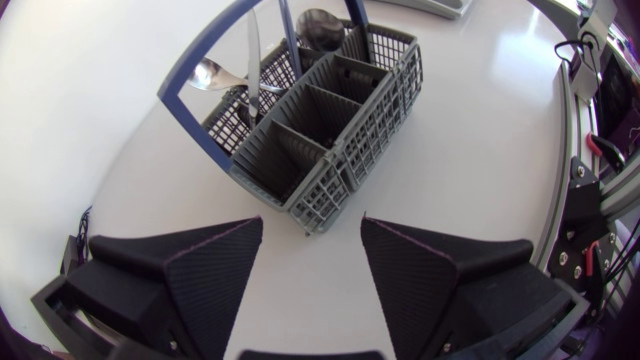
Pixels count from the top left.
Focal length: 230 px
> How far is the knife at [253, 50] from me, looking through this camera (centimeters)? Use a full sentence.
Looking through the camera, the knife at [253, 50] is about 16.3 centimeters away.
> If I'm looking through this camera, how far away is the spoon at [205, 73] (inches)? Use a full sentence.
The camera sees the spoon at [205, 73] at a depth of 8.3 inches.
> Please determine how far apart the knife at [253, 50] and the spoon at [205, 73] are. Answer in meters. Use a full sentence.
A string stretched from the knife at [253, 50] to the spoon at [205, 73] would measure 0.082 meters.
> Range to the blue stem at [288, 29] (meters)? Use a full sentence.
The blue stem at [288, 29] lies at roughly 0.236 meters from the camera.
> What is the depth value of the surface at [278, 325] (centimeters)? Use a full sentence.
The surface at [278, 325] appears at a camera distance of 21.7 centimeters.
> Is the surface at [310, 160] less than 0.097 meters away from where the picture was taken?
No
